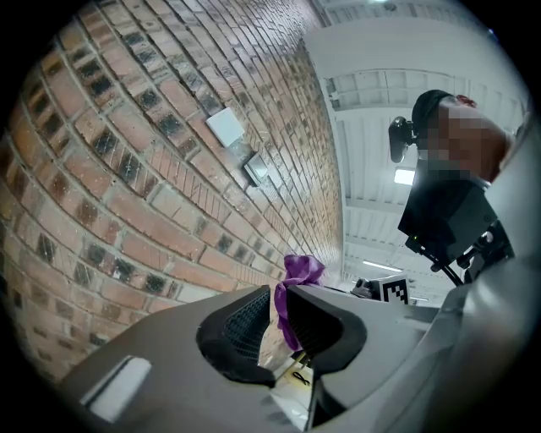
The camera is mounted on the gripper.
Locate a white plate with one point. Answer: (x=226, y=128)
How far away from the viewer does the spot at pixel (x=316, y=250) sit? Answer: 1071 mm.
